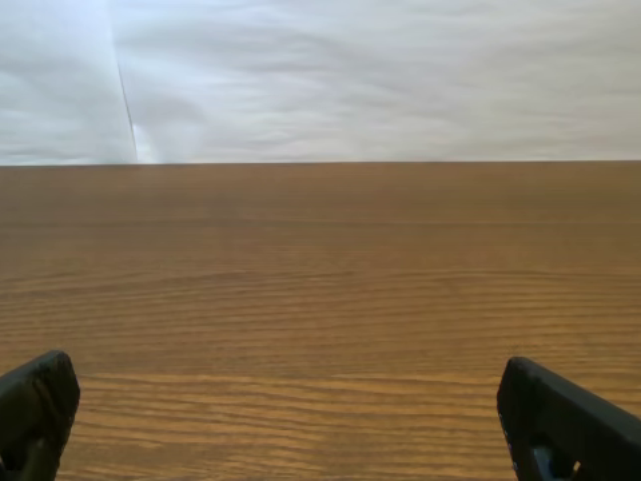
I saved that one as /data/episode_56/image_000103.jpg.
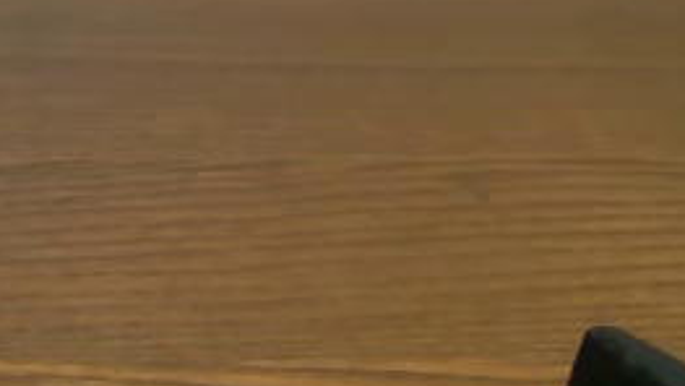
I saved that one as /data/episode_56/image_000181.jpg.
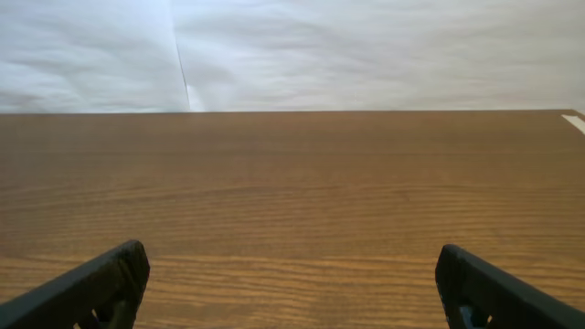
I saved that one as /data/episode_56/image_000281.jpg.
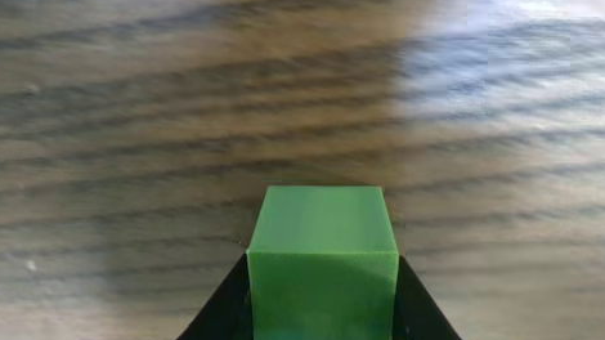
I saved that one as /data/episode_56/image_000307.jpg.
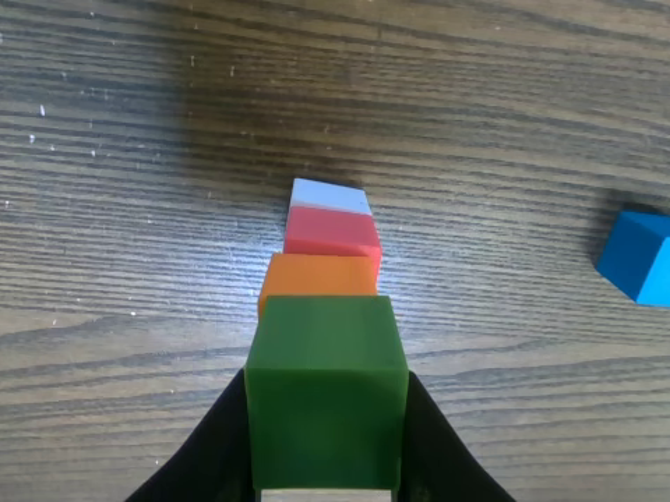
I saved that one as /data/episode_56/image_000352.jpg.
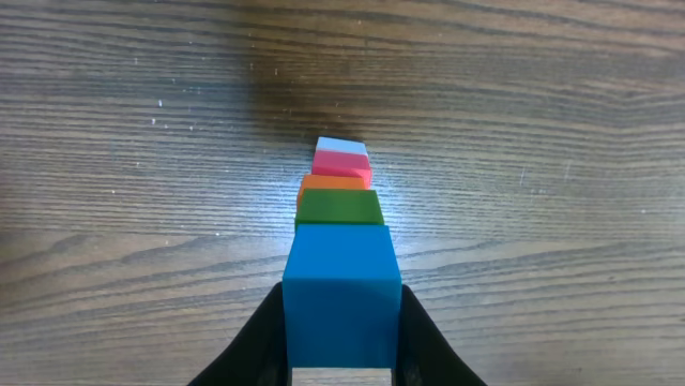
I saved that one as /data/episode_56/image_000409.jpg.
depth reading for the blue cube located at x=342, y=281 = 76 mm
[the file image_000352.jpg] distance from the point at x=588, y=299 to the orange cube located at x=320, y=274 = 139 mm
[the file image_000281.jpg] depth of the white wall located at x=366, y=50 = 568 mm
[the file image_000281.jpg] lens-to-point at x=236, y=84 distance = 612 mm
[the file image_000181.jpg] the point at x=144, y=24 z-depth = 517 mm
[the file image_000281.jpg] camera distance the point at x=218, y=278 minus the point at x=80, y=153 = -216 mm
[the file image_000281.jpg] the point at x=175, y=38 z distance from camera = 564 mm
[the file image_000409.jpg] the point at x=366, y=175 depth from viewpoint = 155 mm
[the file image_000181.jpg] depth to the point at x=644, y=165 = 450 mm
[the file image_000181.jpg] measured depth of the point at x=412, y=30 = 544 mm
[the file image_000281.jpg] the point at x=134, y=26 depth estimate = 553 mm
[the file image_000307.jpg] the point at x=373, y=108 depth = 90 mm
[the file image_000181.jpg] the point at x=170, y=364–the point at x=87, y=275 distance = 58 mm
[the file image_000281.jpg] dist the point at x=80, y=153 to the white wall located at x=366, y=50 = 545 mm
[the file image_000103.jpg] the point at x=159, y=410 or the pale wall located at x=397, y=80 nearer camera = the point at x=159, y=410
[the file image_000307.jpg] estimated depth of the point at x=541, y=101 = 88 mm
